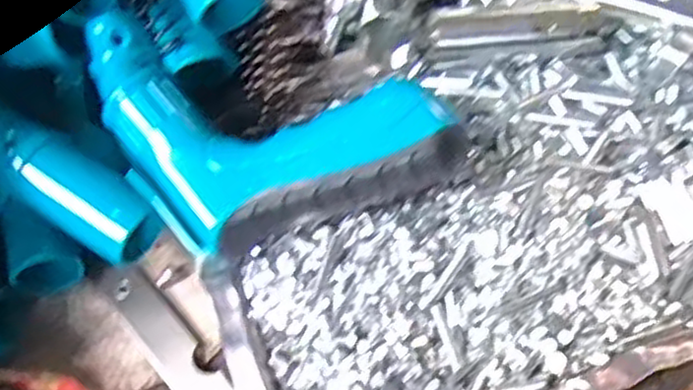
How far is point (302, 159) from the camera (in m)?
0.277
